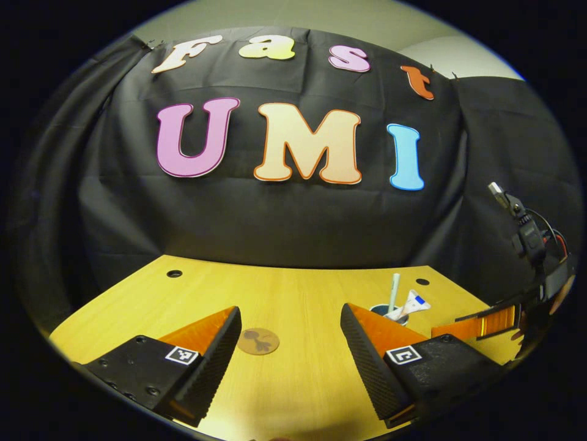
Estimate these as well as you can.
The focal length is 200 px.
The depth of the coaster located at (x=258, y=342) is 297 mm.
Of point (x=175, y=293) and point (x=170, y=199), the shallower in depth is point (x=175, y=293).
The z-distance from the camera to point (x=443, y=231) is 703 mm.
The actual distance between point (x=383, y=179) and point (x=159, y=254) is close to 866 mm.
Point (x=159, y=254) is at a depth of 596 mm.
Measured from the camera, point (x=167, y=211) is 553 mm away.
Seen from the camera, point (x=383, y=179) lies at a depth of 619 mm.
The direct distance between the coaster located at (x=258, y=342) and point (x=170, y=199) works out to 536 mm.
